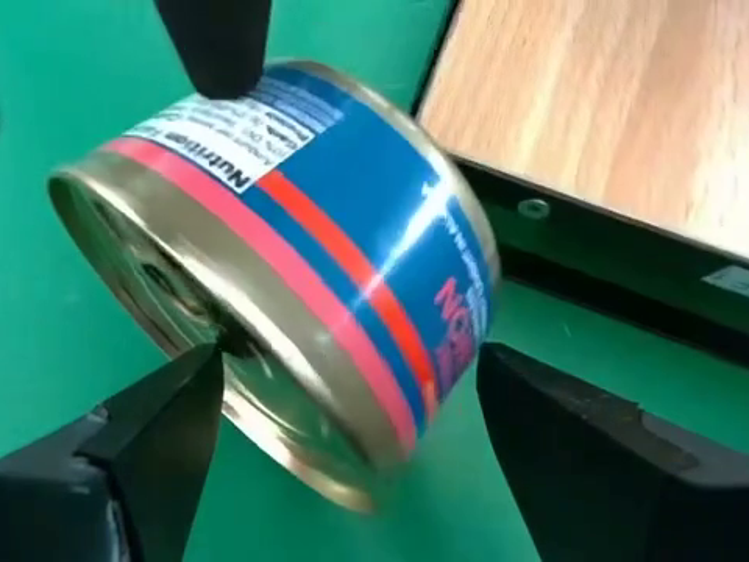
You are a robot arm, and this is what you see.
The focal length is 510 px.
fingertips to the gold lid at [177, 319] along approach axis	1.7 centimeters
